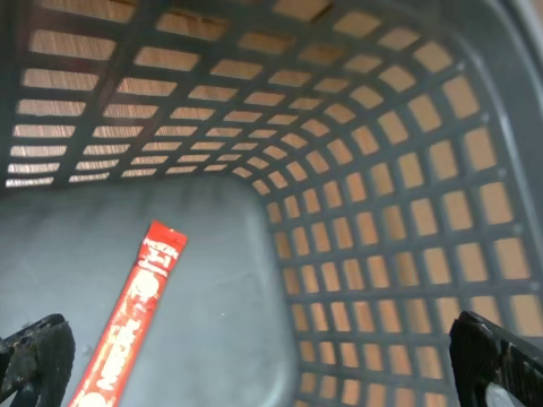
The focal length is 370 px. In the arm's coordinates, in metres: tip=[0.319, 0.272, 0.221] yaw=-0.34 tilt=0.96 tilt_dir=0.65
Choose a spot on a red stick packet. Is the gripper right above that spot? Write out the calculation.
Red stick packet: at (163, 243)
Going straight down, the gripper lands at: (77, 320)
Gap right in the image ≈ 0.054 m
Gap up in the image ≈ 0.058 m
Image right, in the arm's axes = (cos(yaw), sin(yaw)) = (cos(-0.34), sin(-0.34)) = (0.943, -0.333)
Image up, in the arm's axes = (-sin(yaw), cos(yaw)) = (0.333, 0.943)
Move = gap right · image right + gap up · image up = 0.054 · (0.943, -0.333) + 0.058 · (0.333, 0.943) = (0.070, 0.037) m
Goal = tip + move = (0.319, 0.272) + (0.070, 0.037) = (0.389, 0.309) m
Length of the move = √(0.070² + 0.037²) = 0.079 m
Lined up (within 0.02 m)? 0.079 ≥ 0.02, so no
